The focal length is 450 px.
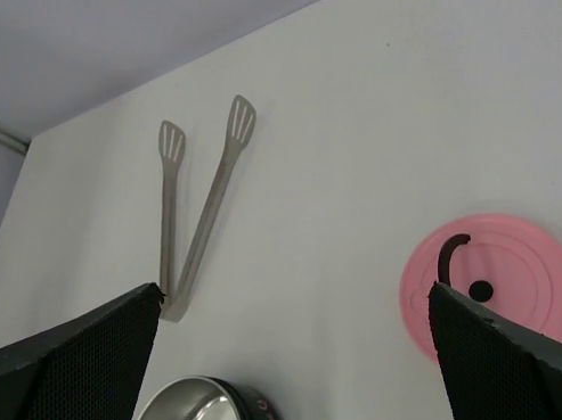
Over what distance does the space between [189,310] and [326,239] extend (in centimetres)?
17.0

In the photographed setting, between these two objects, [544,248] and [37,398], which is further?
[544,248]

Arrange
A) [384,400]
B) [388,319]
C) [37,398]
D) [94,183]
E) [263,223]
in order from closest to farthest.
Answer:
[37,398]
[384,400]
[388,319]
[263,223]
[94,183]

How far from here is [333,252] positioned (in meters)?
0.406

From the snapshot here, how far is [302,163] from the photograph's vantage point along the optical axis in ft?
1.556

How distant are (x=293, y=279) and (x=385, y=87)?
0.720 feet

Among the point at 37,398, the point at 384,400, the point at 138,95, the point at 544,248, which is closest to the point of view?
the point at 37,398

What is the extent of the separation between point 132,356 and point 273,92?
468 millimetres

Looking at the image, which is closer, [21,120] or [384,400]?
[384,400]

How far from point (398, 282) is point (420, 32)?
0.904 ft

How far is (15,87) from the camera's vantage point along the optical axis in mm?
828

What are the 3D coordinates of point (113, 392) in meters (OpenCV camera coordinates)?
(-0.042, 0.046, 0.112)

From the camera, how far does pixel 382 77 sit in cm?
46.9

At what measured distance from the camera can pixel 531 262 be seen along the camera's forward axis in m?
0.299

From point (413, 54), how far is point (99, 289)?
0.468 metres

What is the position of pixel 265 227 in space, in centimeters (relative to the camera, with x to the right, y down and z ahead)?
(-1.6, 1.8, 46.5)

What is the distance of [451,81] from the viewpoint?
0.419m

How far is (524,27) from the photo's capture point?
1.318ft

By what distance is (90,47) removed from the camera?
0.732 metres

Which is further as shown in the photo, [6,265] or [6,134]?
[6,134]

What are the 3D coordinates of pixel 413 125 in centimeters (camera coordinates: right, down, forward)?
(12.5, -8.0, 42.0)

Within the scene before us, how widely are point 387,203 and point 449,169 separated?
0.061m

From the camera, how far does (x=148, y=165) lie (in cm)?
63.3
